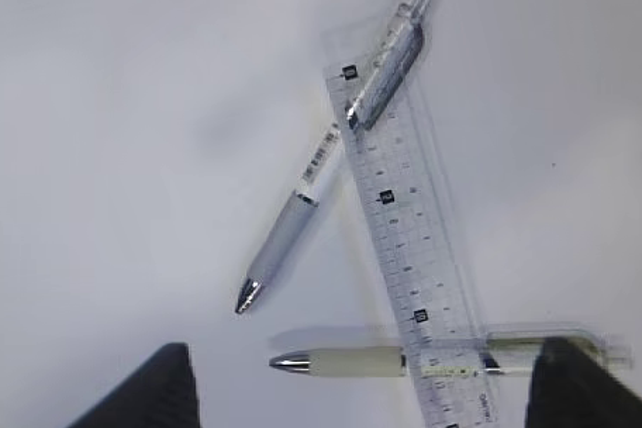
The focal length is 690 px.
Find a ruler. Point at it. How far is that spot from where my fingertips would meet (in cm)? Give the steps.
Where the fingertips would meet: at (360, 360), depth ≈ 12.1 cm
Ruler: at (387, 154), depth ≈ 27.0 cm
Ahead = object depth - fingertip depth = 27.0 - 12.1 = 14.9 cm
Right of the fingertips ≈ 0.9 cm
Down from the fingertips ≈ -4.9 cm
Total distance = √(ahead² + right² + down²) = √(14.9² + 0.9² + (-4.9)²) = 15.7 cm
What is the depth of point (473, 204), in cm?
28.4
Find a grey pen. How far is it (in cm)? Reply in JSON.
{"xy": [397, 51], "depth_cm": 26.7}
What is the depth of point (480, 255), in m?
0.287
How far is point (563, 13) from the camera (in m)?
0.275
